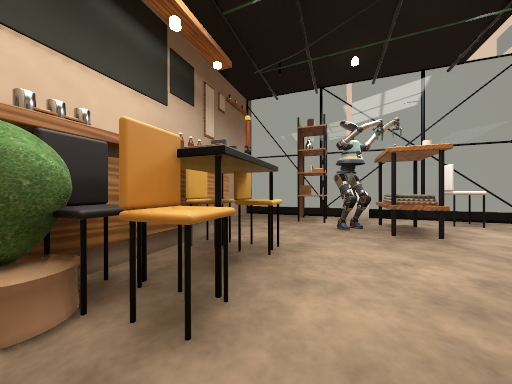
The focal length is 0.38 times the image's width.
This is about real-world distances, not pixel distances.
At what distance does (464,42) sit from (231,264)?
463.7cm

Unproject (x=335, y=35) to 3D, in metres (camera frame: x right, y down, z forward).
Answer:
(1.144, -2.252, 3.030)

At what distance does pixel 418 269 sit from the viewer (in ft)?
4.745

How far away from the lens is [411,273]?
1376 millimetres

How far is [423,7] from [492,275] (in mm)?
3091

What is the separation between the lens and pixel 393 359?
0.673 metres

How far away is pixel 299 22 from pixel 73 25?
8.190ft

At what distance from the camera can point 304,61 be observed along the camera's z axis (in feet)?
11.007

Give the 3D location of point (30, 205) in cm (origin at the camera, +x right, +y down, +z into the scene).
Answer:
(-82.1, 4.9, 76.6)

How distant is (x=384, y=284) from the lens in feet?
3.986

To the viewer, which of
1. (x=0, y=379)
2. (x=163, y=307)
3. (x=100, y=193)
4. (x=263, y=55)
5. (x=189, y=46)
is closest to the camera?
(x=0, y=379)

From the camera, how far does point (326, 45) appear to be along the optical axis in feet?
10.621

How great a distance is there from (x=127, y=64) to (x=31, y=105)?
1.472 metres

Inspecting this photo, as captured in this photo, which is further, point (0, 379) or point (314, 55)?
point (314, 55)

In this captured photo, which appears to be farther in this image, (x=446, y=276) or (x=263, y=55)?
(x=263, y=55)

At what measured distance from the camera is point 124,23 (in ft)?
7.167

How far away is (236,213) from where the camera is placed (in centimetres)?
464.1

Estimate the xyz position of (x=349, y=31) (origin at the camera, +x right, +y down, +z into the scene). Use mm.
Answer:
(1312, -2252, 2955)

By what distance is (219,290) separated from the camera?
1.065 metres

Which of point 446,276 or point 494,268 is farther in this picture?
point 494,268

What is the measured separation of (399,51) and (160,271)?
450.7cm

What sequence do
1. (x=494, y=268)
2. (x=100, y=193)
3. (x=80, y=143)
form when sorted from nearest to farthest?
(x=80, y=143) → (x=100, y=193) → (x=494, y=268)

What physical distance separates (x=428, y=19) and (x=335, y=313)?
3837 millimetres
